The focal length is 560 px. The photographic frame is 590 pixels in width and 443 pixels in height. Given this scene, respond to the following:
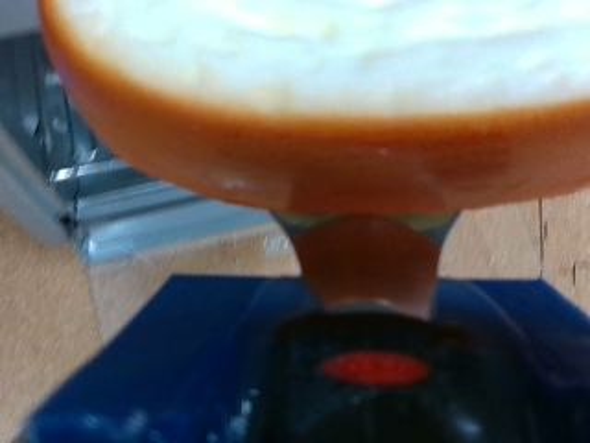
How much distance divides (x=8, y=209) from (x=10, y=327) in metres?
0.139

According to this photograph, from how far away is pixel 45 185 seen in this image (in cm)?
30.6

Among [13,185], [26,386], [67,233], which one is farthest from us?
[26,386]

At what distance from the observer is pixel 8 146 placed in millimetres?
273

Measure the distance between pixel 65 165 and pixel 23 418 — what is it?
7.46 inches

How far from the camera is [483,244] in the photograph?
0.432 metres

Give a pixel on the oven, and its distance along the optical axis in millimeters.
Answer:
(74, 176), 307 millimeters

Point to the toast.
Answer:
(314, 93)

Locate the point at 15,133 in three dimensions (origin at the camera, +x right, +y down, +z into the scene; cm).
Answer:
(-14.3, -4.3, 28.1)

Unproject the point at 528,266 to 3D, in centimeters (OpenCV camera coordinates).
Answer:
(16.8, 3.5, 42.6)

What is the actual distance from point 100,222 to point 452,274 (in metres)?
0.252

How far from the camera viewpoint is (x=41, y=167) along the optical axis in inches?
11.91

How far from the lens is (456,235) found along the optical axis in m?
0.434

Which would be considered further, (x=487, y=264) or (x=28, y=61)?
(x=487, y=264)

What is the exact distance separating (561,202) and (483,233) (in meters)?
0.070

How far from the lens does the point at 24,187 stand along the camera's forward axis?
0.296m

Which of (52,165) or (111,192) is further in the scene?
(111,192)

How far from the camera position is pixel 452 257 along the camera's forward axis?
0.428 metres

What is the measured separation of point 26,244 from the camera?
427 millimetres
